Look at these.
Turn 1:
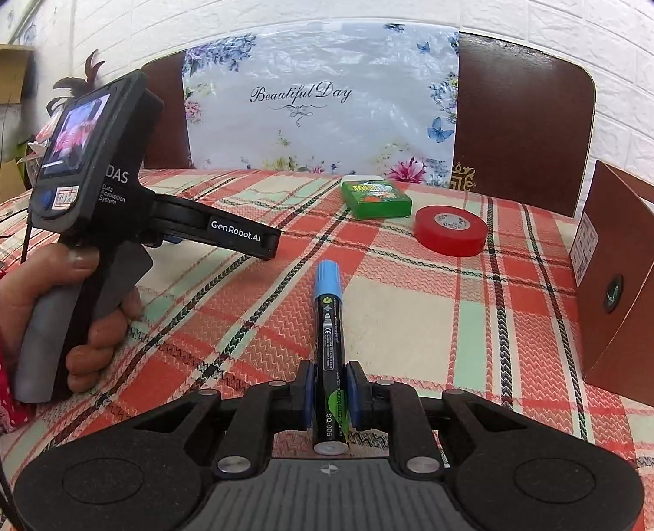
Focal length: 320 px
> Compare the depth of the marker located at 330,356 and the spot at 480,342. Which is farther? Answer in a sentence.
In terms of distance to the camera, between the marker located at 330,356 and the spot at 480,342 the larger belongs to the spot at 480,342.
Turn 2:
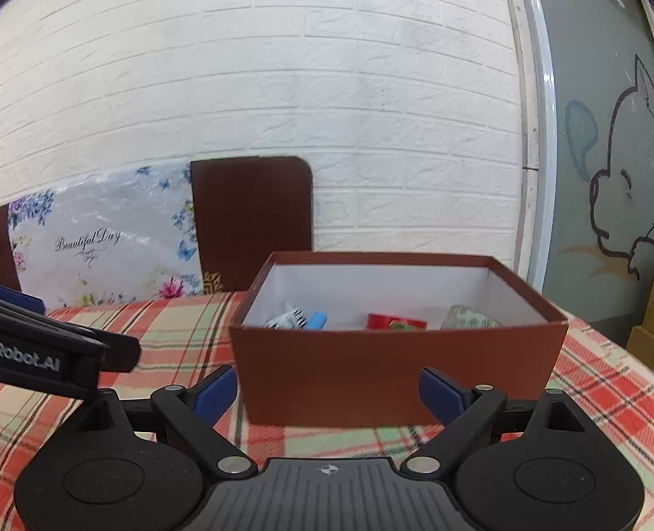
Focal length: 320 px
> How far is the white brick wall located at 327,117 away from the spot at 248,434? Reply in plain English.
Straight-line distance, the white brick wall located at 327,117 to the spot at 248,434: 19.1 inches.
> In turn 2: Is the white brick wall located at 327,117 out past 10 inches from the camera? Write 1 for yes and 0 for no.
1
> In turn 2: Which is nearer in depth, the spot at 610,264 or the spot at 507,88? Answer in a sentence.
In the depth comparison of the spot at 610,264 and the spot at 507,88, the closer one is the spot at 507,88.
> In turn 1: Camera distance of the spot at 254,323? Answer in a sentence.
The camera is separated from the spot at 254,323 by 7.2 inches.
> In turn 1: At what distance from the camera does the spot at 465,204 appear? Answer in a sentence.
Measured from the camera, the spot at 465,204 is 13.7 inches away.
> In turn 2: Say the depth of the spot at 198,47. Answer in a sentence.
The spot at 198,47 has a depth from the camera of 17.3 inches.
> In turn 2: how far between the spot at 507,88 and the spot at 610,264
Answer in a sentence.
Going straight from the spot at 507,88 to the spot at 610,264 covers 25.4 inches.
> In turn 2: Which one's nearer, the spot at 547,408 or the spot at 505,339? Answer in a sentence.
Of the spot at 547,408 and the spot at 505,339, the camera is closer to the spot at 547,408.
